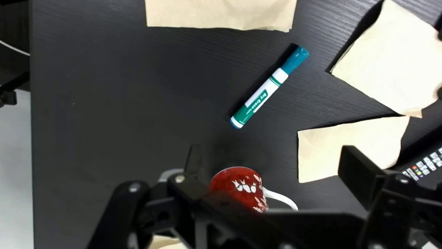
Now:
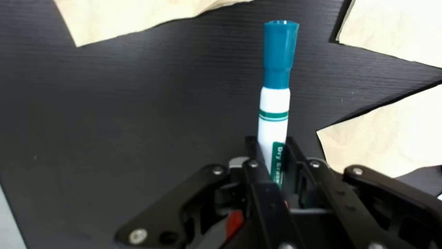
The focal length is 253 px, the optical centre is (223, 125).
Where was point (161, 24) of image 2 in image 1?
[217, 28]
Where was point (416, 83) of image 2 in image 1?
[370, 113]
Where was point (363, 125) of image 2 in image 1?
[329, 133]
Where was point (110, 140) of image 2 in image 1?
[144, 103]
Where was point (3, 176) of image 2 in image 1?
[39, 112]
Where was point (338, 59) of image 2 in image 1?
[327, 84]
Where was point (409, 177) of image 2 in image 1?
hidden
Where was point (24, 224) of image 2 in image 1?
[41, 158]
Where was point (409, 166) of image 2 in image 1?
hidden
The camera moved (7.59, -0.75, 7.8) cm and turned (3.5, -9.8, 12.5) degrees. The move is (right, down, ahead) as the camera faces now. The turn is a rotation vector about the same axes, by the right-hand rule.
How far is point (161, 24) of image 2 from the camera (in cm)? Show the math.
In image 1: (217, 28)
Lens distortion: small
Without the rotation = (217, 28) rotated by (-3.5, 9.8, -12.5) degrees = (241, 44)
Shift in x = 241 - 161 = 80 px
Pixels from centre = 241 - 223 = 18 px
Depth = (focal length * move right - pixels from centre * move ahead) / shift = (253 * 7.59 - 18 * 7.8) / 80 = (1920.27 - 140.4) / 80 = 1779.87 / 80 = 22.2 cm
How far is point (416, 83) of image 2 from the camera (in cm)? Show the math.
In image 1: (370, 113)
Lens distortion: small
Without the rotation = (370, 113) rotated by (-3.5, 9.8, -12.5) degrees = (428, 87)
Shift in x = 428 - 416 = 12 px
Pixels from centre = 428 - 223 = 205 px
Depth = (focal length * move right - pixels from centre * move ahead) / shift = (253 * 7.59 - 205 * 7.8) / 12 = (1920.27 - 1599) / 12 = 321.27 / 12 = 26.8 cm
